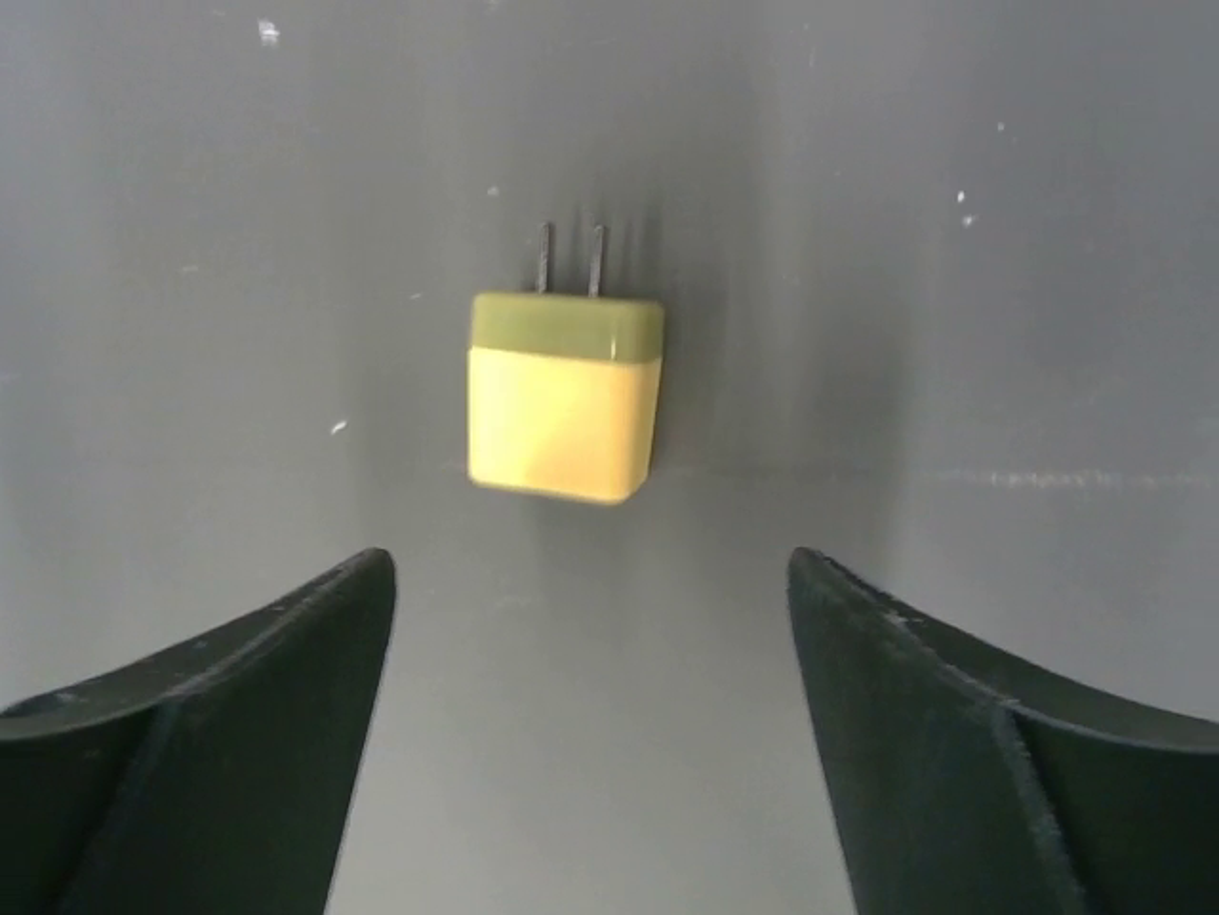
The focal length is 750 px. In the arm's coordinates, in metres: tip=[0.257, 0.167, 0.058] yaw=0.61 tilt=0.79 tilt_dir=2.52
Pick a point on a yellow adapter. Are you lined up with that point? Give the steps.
Yellow adapter: at (564, 366)
Spot straight below the gripper: (648, 520)
Error right in the picture: about -0.012 m
Error up in the picture: about 0.039 m
Picture right, in the arm's axes = (cos(yaw), sin(yaw)) = (cos(0.61), sin(0.61)) = (0.820, 0.573)
Picture up, in the arm's axes = (-sin(yaw), cos(yaw)) = (-0.573, 0.820)
Move = error right * picture right + error up * picture up = -0.012 * (0.820, 0.573) + 0.039 * (-0.573, 0.820) = (-0.032, 0.025) m
Goal = tip + move = (0.257, 0.167) + (-0.032, 0.025) = (0.225, 0.192) m
Length of the move = sqrt((-0.032)^2 + 0.025^2) = 0.041 m
Lined up (within 0.02 m)? 0.041 >= 0.02, so no
